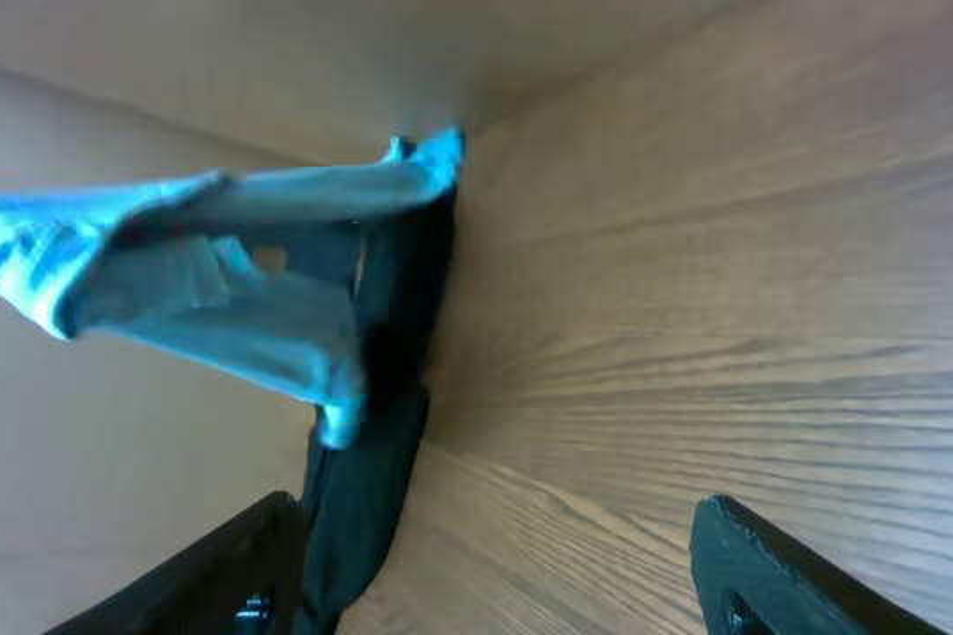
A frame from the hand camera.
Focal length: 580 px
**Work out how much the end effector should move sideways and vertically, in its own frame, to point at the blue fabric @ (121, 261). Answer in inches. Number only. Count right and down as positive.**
-8.8, 1.6

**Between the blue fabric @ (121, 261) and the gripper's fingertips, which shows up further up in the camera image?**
the blue fabric @ (121, 261)

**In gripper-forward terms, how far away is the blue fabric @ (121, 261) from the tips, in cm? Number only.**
24.7

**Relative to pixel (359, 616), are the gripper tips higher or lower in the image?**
higher

